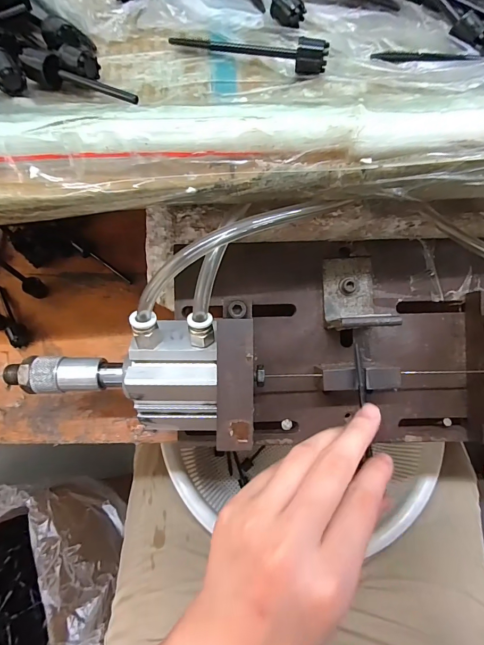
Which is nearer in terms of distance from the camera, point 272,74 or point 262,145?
point 262,145

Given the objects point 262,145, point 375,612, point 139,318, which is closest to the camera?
point 262,145

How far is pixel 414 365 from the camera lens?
0.25 metres

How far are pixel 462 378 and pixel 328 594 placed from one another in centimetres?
18.7

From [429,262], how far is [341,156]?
0.13 meters

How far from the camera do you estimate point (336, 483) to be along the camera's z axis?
0.16 meters

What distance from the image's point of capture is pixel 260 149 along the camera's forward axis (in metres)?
0.17

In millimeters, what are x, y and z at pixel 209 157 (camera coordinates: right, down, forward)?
(-15, -78, 171)

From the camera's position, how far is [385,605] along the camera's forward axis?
1.165 ft

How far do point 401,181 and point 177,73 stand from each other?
0.444 ft

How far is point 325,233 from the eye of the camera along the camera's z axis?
0.28m

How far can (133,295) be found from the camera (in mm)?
316

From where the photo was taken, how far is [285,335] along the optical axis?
0.26 metres

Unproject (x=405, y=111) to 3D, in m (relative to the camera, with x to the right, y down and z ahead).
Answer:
(0.075, -0.096, 0.166)

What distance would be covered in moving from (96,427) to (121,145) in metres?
0.21

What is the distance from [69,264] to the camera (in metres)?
0.33

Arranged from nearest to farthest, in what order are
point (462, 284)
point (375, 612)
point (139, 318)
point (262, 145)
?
point (262, 145)
point (139, 318)
point (462, 284)
point (375, 612)

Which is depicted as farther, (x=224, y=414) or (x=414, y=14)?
(x=414, y=14)

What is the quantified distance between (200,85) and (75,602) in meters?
0.62

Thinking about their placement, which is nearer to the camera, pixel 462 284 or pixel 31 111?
pixel 31 111

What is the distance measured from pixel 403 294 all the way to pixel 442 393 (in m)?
0.08

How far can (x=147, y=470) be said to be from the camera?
1.550 ft

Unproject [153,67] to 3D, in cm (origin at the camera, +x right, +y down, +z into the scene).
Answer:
(-4.9, -14.2, 20.5)
